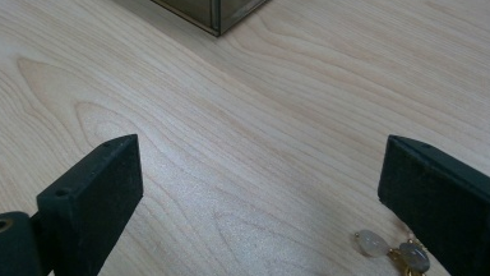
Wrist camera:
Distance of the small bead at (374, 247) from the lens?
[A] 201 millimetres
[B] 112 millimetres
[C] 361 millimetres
[B]
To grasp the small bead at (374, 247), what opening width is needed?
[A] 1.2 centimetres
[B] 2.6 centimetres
[A]
